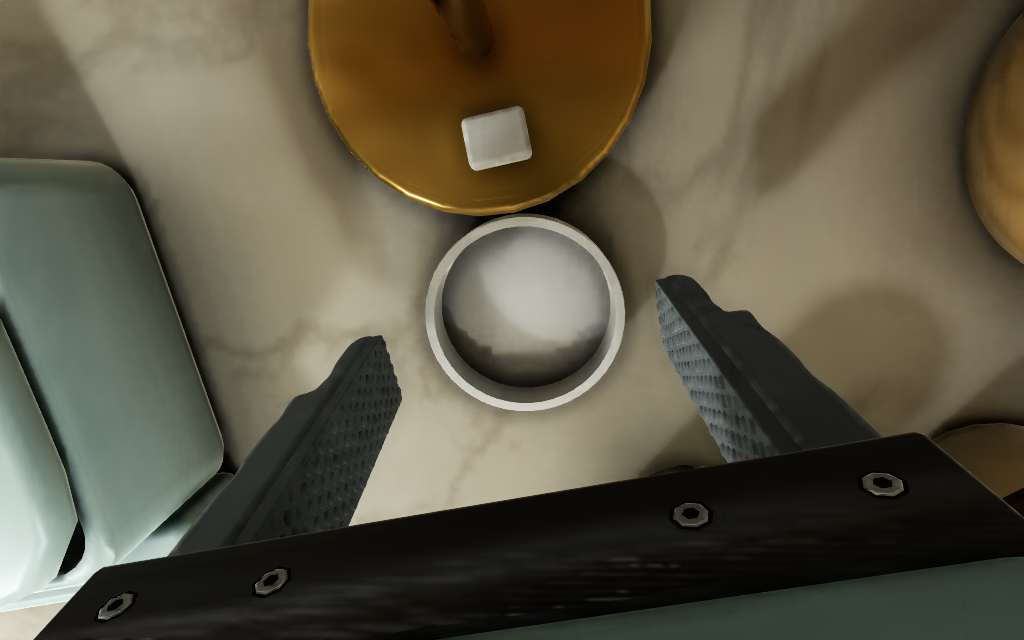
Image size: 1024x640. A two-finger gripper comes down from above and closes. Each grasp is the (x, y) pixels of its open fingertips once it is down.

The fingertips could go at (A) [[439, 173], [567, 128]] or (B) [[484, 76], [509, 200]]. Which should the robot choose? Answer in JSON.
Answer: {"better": "A", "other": "blocked"}

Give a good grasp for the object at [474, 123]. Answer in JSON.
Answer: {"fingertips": [[444, 145], [549, 135]]}

